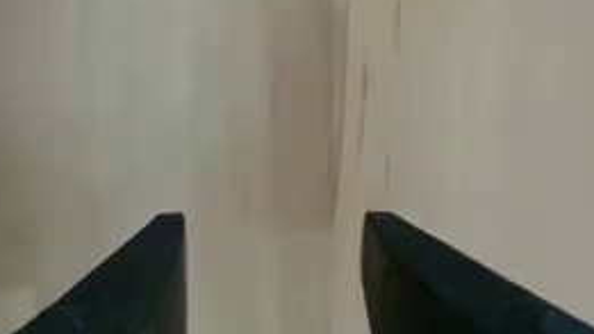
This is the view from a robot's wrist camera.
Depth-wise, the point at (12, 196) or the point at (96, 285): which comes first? point at (96, 285)
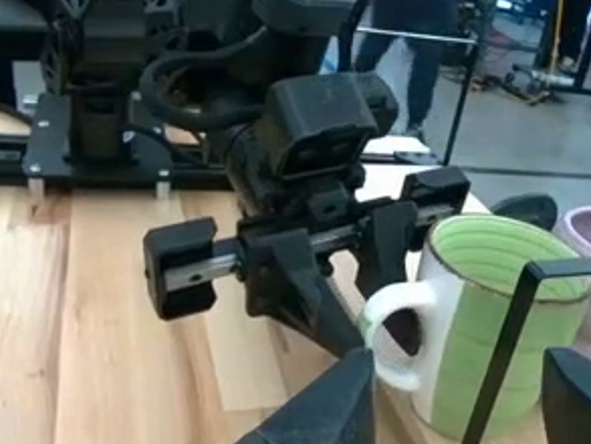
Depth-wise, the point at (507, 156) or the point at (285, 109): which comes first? point at (285, 109)
